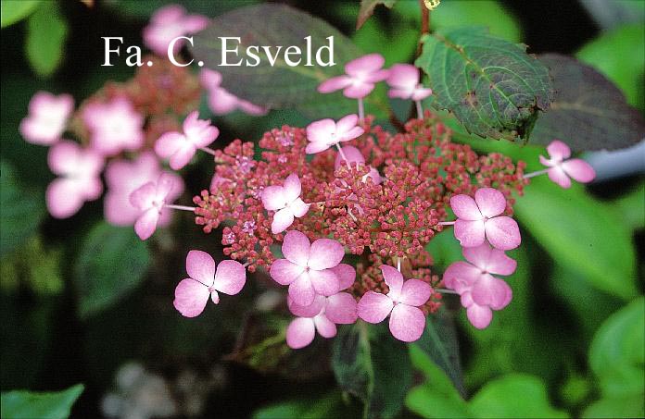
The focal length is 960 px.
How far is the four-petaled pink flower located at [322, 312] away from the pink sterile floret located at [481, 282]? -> 0.052 meters
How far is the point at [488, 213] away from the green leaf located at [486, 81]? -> 0.047 meters
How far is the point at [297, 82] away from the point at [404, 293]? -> 0.120 meters
